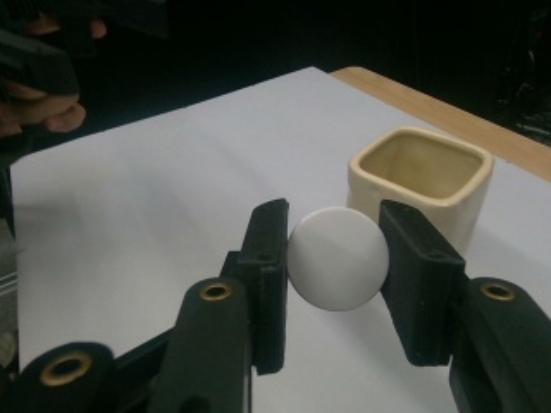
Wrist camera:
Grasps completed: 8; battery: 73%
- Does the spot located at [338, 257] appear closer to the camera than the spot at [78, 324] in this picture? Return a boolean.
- true
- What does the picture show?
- It shows a black gripper pinching a white round object above a white surface, with a cream container behind it and part of a hand at the upper left.
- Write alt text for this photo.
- A black gripper holds a round white object near a cream square cup on a white surface.
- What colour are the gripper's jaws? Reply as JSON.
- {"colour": "black"}
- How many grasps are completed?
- 8 grasps have been completed.
